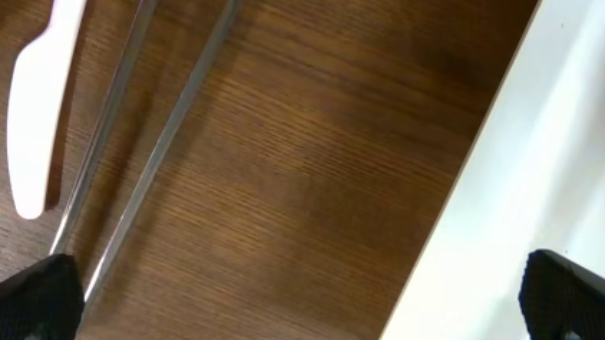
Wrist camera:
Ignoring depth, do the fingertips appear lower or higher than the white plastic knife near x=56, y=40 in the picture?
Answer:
Lower
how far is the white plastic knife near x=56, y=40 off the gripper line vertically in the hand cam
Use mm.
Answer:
up by 14
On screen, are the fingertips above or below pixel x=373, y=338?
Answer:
Above
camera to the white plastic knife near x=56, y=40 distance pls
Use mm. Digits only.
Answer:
194
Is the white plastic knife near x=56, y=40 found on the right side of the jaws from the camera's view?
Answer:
No
